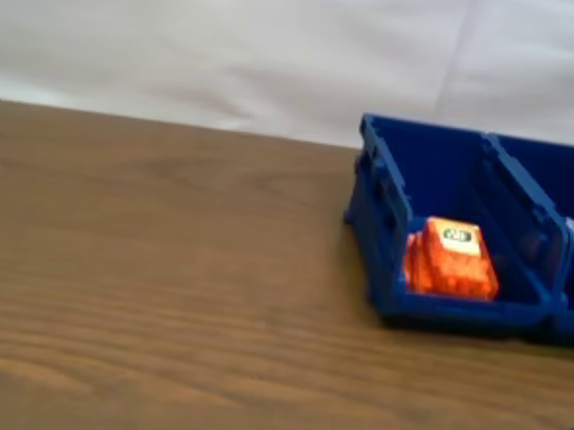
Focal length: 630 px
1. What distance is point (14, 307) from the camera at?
347 millimeters.
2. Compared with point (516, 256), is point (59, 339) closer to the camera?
Yes.
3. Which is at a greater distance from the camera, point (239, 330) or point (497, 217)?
Point (497, 217).
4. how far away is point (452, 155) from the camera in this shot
499 millimeters.
